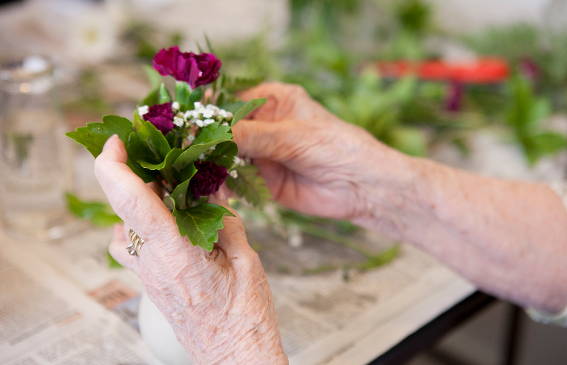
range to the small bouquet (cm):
47.2
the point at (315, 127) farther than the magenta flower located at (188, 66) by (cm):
10.6
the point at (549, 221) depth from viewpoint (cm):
59.7
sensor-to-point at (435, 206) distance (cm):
58.5
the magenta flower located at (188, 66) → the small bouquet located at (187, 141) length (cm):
4.7
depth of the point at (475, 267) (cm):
59.6
